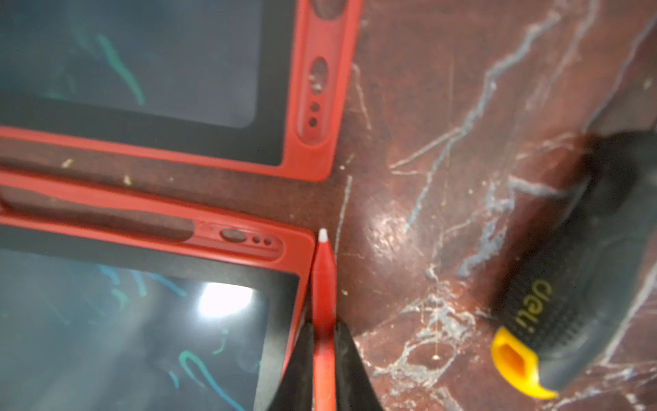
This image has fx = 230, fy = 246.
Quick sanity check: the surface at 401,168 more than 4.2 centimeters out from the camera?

yes

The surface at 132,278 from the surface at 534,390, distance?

14 centimeters

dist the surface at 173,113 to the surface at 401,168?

7 centimeters

